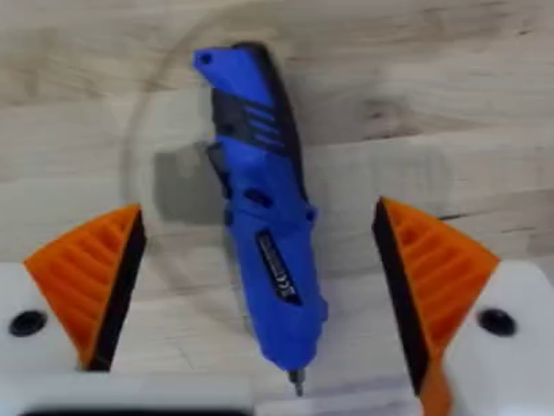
Tell me how far into the scene the screwdriver sits, measured from the camera. (Unit: centimetres) Round it.
29
Verify: width of the screwdriver > 2.1 cm? Answer yes or no.
yes
